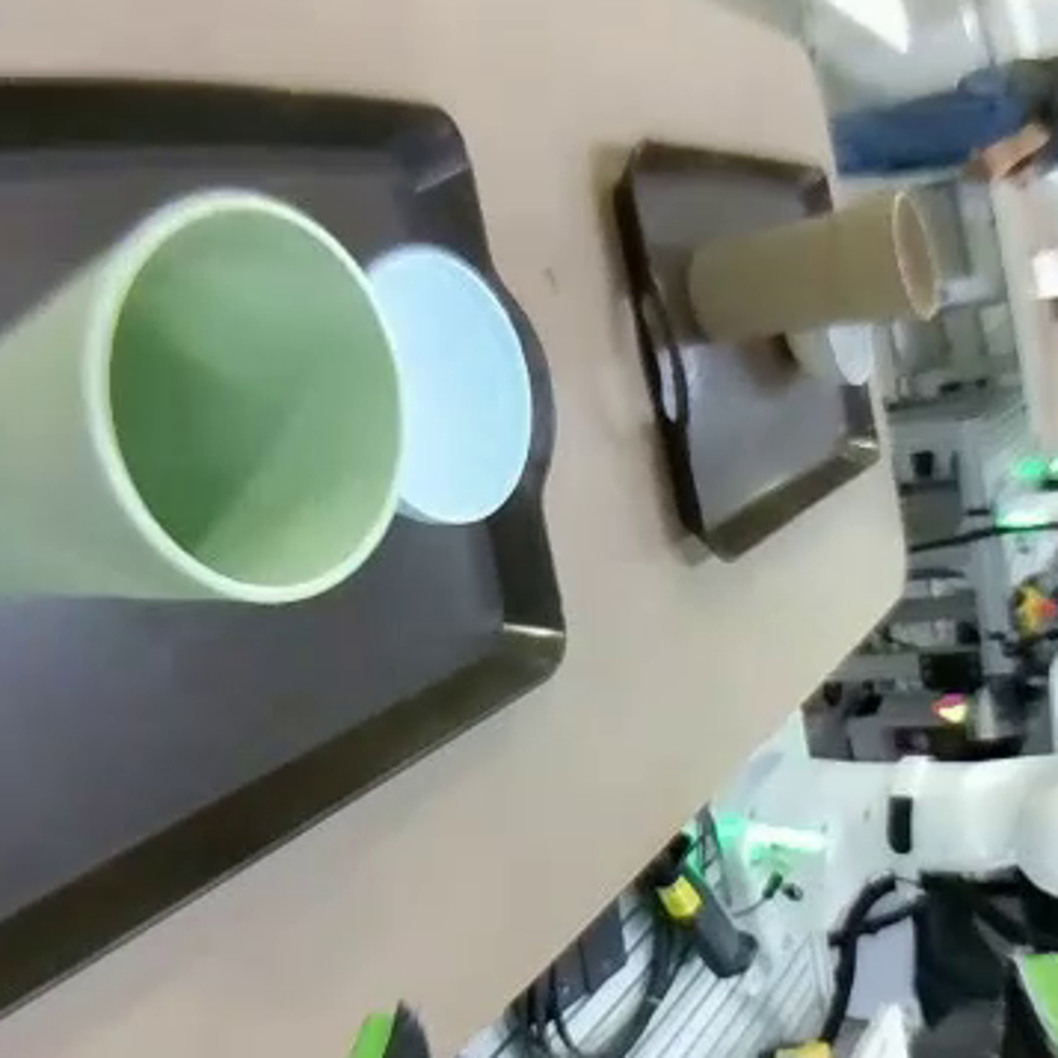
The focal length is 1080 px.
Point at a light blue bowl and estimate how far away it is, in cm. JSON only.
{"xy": [451, 330], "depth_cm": 43.2}
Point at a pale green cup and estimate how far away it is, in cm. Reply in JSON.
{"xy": [182, 434], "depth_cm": 28.1}
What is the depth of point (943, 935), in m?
2.430
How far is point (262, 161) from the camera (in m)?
0.406
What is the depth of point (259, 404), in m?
0.268
